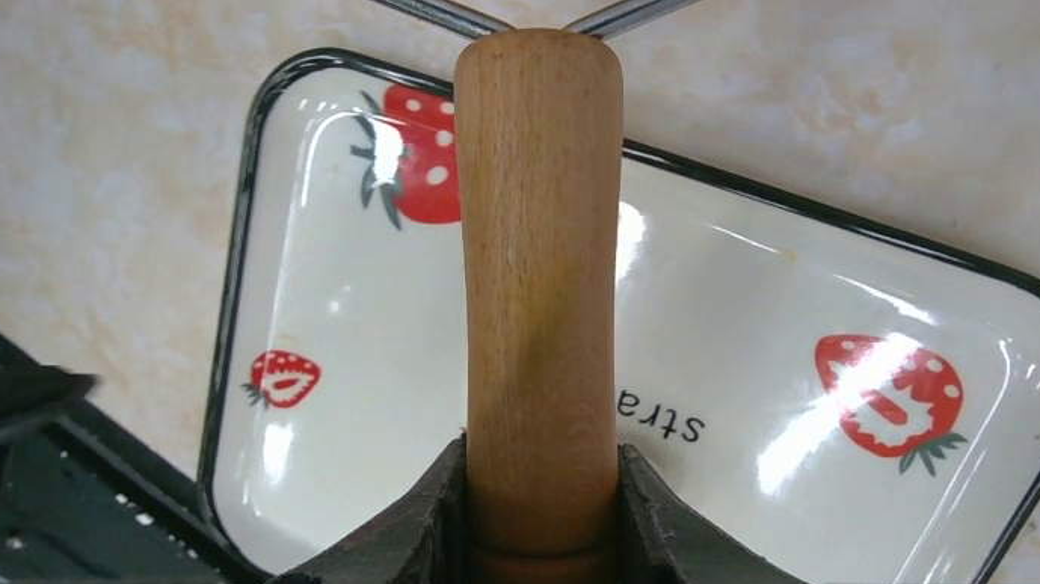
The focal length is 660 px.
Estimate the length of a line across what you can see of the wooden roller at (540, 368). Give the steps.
True size: about 2.5 cm
Opposite edges: (468, 368), (613, 368)
Size in the image = 613 - 468 = 145 px
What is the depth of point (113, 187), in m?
0.331
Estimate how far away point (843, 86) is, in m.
0.239
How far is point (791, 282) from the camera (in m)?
0.257
